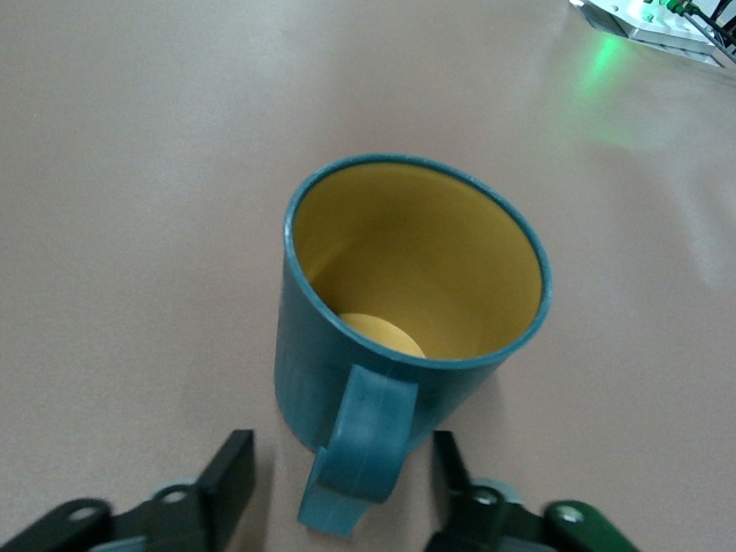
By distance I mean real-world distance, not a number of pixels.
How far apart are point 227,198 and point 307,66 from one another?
181 mm

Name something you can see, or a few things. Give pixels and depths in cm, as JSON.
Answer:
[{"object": "cup", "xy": [401, 334], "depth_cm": 21.3}]

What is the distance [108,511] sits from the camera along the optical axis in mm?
108

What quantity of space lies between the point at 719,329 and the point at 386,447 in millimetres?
278

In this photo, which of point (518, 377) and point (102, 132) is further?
point (102, 132)

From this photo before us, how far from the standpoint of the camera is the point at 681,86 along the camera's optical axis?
0.561m

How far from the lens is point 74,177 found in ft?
0.777

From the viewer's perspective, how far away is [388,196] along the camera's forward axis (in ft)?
0.529

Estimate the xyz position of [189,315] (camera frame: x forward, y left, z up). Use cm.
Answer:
(20.1, 8.3, -1.6)

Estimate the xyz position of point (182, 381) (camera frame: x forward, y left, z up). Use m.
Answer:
(0.182, 0.077, -0.041)

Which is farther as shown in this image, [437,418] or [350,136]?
[350,136]

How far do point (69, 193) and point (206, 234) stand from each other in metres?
0.073

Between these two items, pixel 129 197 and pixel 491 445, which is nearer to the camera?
pixel 491 445

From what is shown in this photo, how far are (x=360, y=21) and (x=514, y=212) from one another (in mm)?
399

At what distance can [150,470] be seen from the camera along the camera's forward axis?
15.9cm

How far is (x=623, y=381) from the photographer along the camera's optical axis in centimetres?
23.5

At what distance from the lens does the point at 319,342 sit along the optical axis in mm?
117

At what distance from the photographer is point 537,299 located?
13.5 cm
